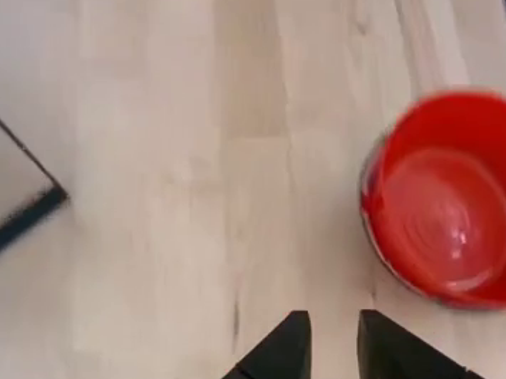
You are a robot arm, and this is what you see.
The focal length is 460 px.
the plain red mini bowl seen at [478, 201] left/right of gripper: right
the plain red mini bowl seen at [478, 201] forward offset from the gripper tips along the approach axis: 18.5 centimeters
